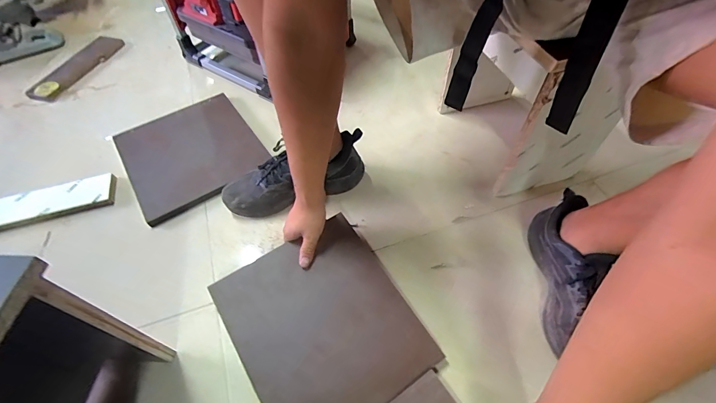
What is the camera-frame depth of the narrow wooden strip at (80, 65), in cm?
104.5
